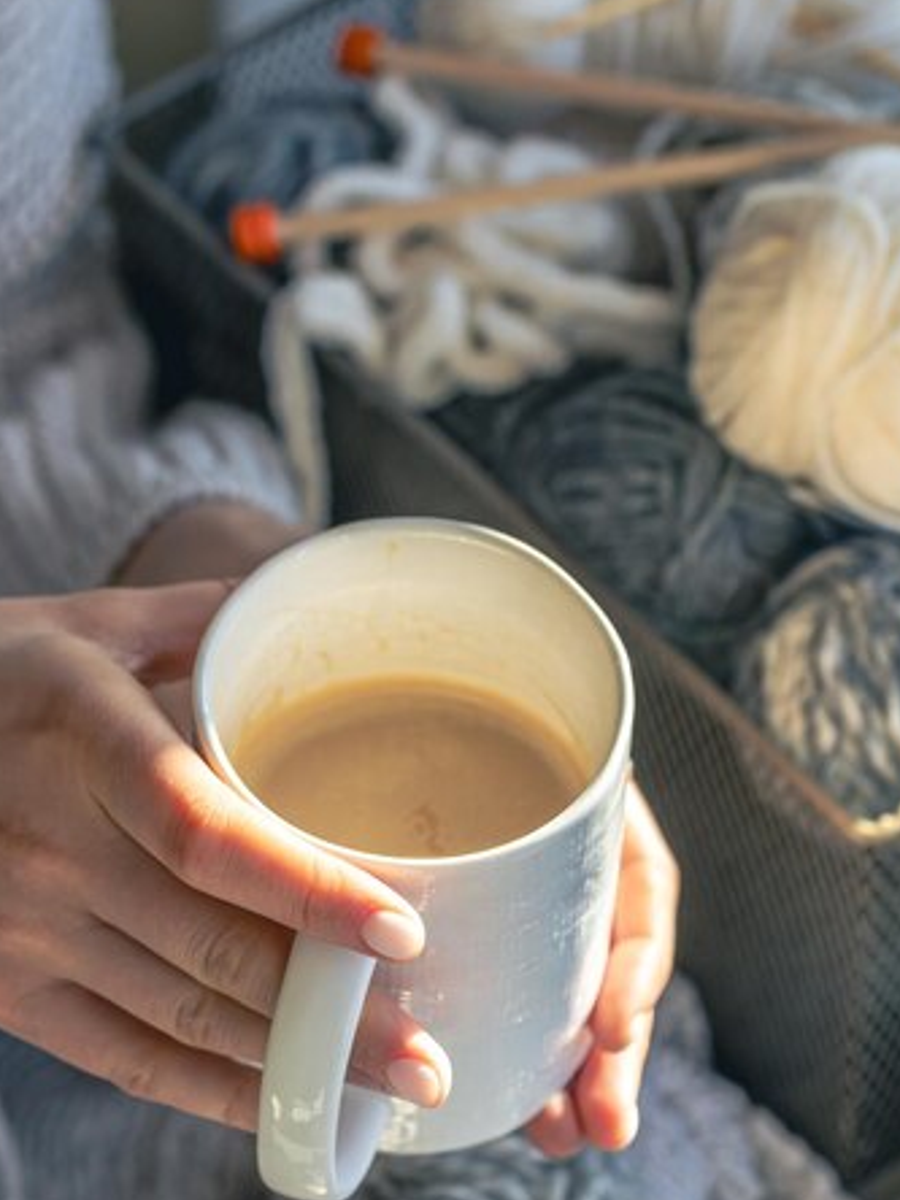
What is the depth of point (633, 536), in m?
0.781
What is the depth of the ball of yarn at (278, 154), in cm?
92.7
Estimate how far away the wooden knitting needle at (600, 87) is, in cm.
83.8
